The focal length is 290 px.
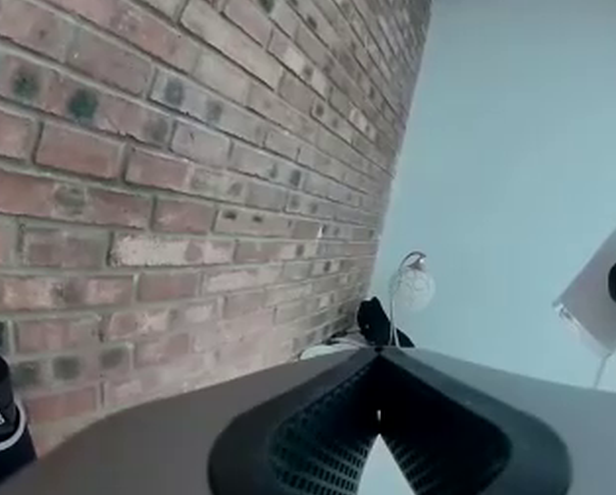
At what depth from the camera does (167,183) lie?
445 millimetres

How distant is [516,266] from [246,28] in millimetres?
1182

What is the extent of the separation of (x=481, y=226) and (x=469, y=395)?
1.21 metres

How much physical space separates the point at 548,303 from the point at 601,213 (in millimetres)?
427

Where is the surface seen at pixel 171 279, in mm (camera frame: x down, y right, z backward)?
(56, -229, -501)

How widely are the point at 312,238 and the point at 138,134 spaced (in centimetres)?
53.0

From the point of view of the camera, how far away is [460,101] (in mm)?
1097

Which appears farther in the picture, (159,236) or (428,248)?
(428,248)

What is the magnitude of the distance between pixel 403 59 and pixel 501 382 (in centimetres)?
126.7

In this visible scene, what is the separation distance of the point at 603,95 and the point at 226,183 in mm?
1456

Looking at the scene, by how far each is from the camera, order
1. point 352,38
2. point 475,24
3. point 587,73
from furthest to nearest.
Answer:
point 475,24
point 587,73
point 352,38

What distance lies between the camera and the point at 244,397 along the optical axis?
72 millimetres

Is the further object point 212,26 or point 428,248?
point 428,248

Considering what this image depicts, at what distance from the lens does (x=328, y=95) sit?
0.70m

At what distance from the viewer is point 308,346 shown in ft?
3.24

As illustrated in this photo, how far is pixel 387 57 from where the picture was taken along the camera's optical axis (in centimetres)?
89.2

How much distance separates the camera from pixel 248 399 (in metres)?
0.07

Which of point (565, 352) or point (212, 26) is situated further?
point (565, 352)

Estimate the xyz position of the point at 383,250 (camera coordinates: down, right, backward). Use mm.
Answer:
(17, 336, -1304)

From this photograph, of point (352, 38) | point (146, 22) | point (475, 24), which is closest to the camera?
point (146, 22)

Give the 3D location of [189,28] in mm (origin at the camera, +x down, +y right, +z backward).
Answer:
(-313, -192, -372)

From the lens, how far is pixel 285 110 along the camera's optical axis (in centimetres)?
59.7

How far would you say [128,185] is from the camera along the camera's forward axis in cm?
39.6
